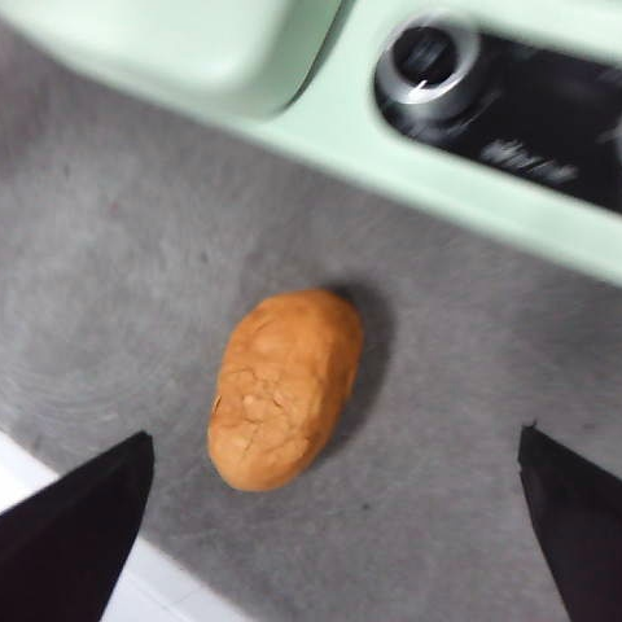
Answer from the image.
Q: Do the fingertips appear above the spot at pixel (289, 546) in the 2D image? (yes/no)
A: Yes.
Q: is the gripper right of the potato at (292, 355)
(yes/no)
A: Yes
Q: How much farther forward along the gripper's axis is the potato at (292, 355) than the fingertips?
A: Approx. 0.109 m.
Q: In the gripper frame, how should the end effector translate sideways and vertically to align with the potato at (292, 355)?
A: 0.018 m to the left, 0.031 m down.
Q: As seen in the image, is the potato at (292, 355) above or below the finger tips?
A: Above.
